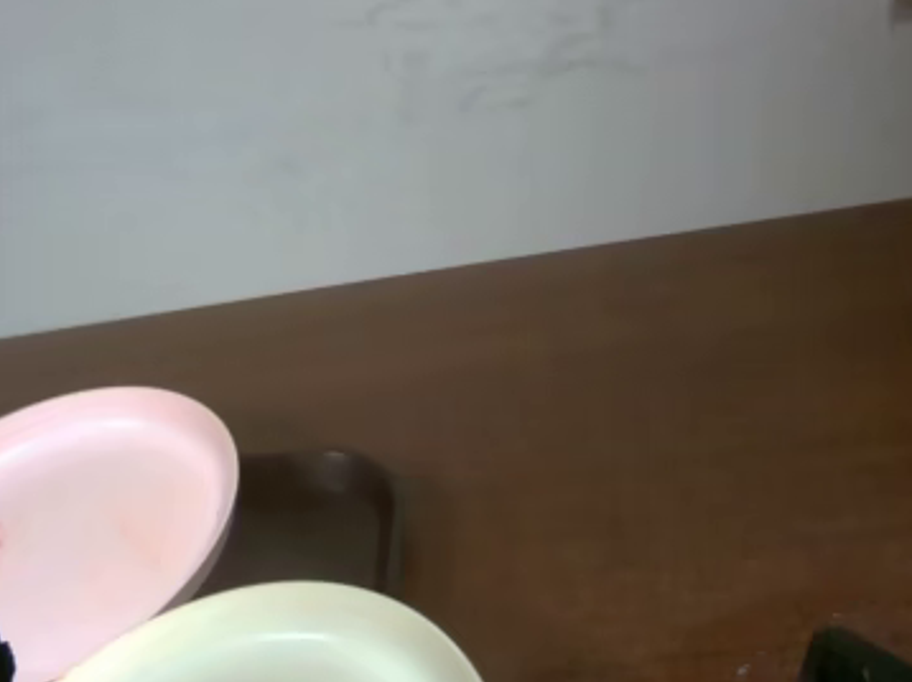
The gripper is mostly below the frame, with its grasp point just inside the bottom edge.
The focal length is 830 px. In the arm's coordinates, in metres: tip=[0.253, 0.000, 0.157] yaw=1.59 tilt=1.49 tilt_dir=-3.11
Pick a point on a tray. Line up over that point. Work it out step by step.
Tray: pixel (312, 522)
Going straight down, the gripper lands: below the picture
Error right in the picture ≈ -0.071 m
Error up in the picture ≈ 0.238 m
Picture right, in the arm's axes = (cos(yaw), sin(yaw)) = (cos(1.59), sin(1.59)) = (-0.019, 1.000)
Picture up, in the arm's axes = (-sin(yaw), cos(yaw)) = (-1.000, -0.019)
Move = error right * picture right + error up * picture up = -0.071 * (-0.019, 1.000) + 0.238 * (-1.000, -0.019) = (-0.237, -0.076) m
New position = tip + move = (0.253, 0.000) + (-0.237, -0.076) = (0.016, -0.076) m
Length of the move = sqrt((-0.237)^2 + (-0.076)^2) = 0.249 m
Lined up before moving (within 0.02 m)? 0.249 >= 0.02, so no
